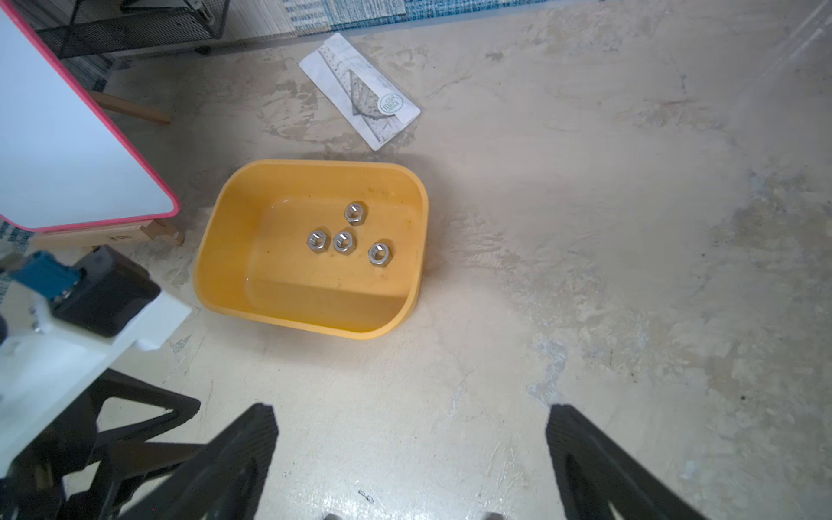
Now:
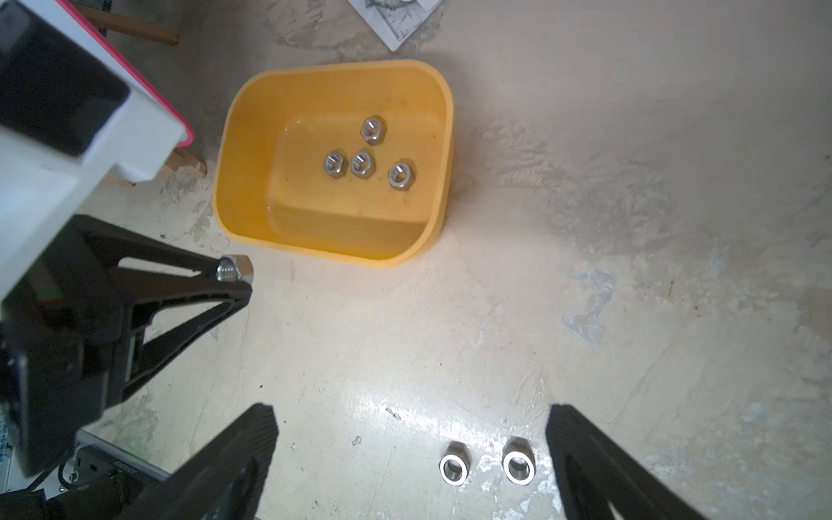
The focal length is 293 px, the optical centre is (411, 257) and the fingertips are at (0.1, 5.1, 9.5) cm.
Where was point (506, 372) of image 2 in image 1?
[478, 443]
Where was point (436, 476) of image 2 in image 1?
out of view
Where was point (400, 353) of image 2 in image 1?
[375, 428]
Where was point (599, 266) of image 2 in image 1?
[552, 338]
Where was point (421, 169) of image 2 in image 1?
[398, 249]
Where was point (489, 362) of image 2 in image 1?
[463, 433]
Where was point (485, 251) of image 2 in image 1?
[455, 324]
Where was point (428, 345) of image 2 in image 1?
[403, 417]
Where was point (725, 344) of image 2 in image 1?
[658, 407]
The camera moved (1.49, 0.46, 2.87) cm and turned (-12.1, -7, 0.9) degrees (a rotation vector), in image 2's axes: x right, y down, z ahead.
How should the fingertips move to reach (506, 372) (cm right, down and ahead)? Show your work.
In image 1: (478, 443)
Lens distortion: small
Corrected for the turn = (478, 443) rotated by (12.1, 7, -0.9) degrees = (510, 369)
Disparity in x = 510 − 506 = 4 px, too small to triangulate
Estimated depth ≈ 26.1 cm
Right of the camera ≈ 8.5 cm
Down from the camera ≈ 9.5 cm
Offset = (right, down, depth) − fingertips = (8.5, 9.5, 26.1) − (0.1, 5.1, 9.5) = (8.4, 4.4, 16.6) cm
Is that point where the fingertips would close? no
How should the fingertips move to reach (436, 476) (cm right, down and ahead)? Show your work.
In image 1: out of view, so can't triangulate
Estimated depth ≈ 27.3 cm
Right of the camera ≈ 2.3 cm
Down from the camera ≈ 19.0 cm
Offset = (right, down, depth) − fingertips = (2.3, 19.0, 27.3) − (0.1, 5.1, 9.5) = (2.2, 13.9, 17.8) cm
Is that point where the fingertips would close? no
